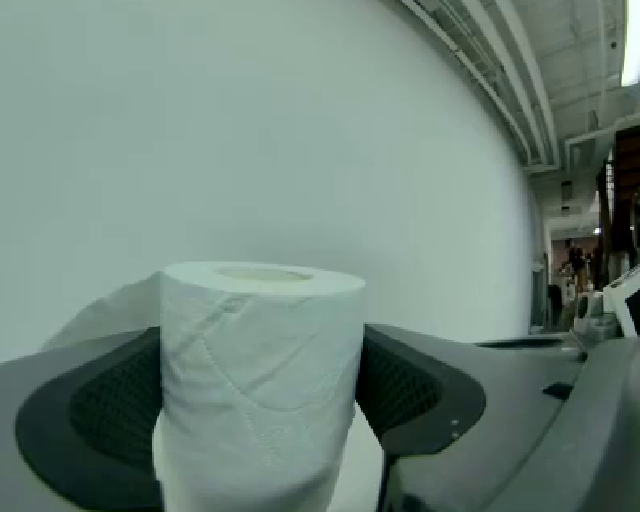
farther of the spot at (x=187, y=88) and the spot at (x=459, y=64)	spot at (x=459, y=64)
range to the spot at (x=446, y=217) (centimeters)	96
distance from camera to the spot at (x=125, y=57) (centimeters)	25
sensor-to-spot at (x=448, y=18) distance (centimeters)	108
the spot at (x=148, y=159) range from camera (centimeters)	30
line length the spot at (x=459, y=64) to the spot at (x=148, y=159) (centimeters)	217
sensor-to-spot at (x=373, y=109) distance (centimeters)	69
